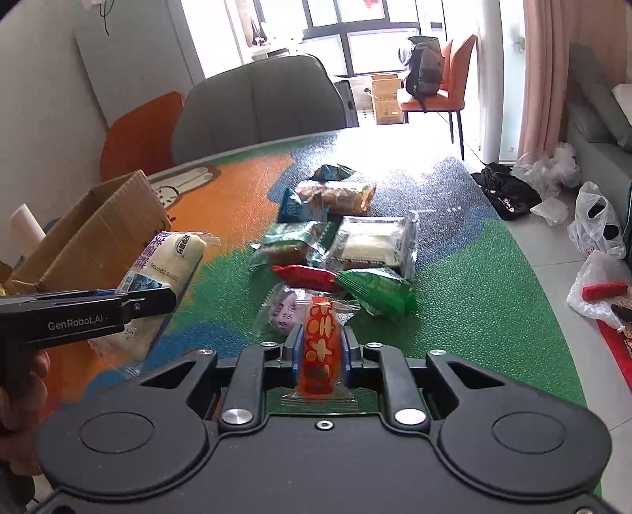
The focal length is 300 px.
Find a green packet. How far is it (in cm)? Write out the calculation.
Location: (380, 290)
Opposite edges: (358, 268), (406, 313)
Size in the image = √((406 - 358)² + (313 - 268)²) = 66 px
Physical size ≈ 4.7 cm
Depth = focal length · physical size / size in the image = 300 · 4.7 / 66 = 21.4 cm
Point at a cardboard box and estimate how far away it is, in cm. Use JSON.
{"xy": [91, 248], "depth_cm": 24.1}
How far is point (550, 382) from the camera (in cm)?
14.7
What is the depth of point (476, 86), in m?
1.443
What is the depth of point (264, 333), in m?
0.229
